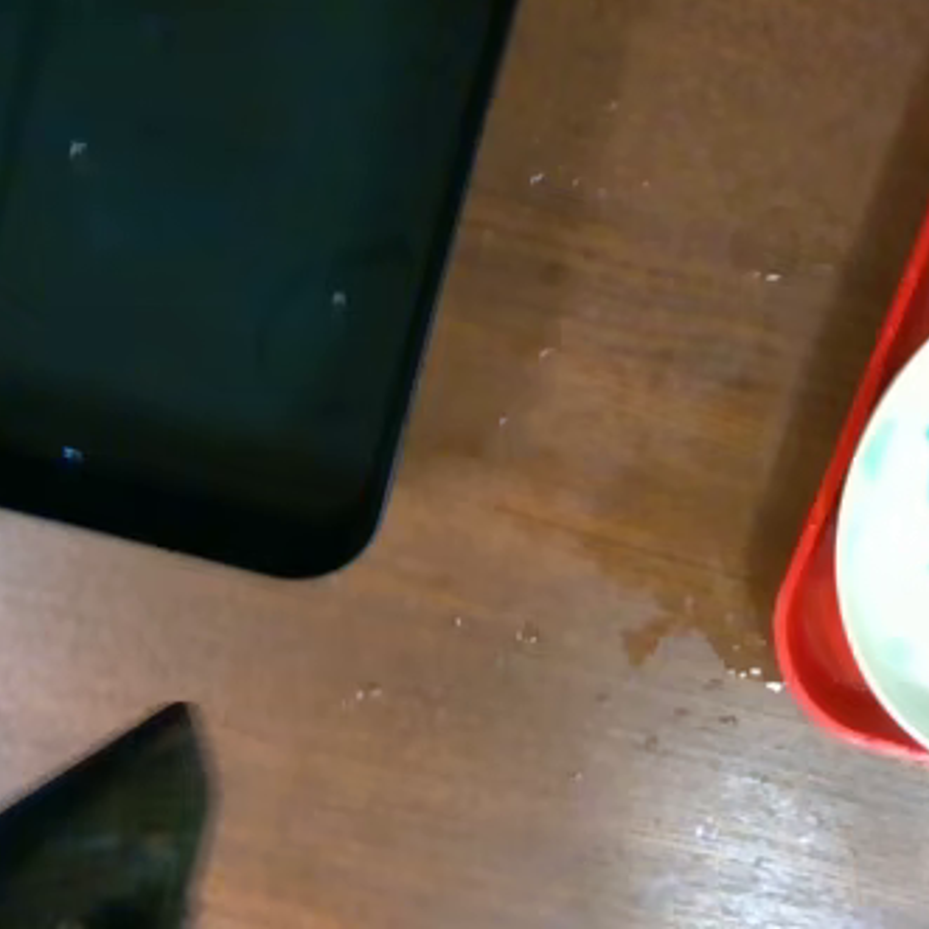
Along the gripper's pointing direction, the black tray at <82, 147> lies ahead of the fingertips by 20 cm.
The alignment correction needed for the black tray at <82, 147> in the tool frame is 15 cm to the left and 3 cm up.
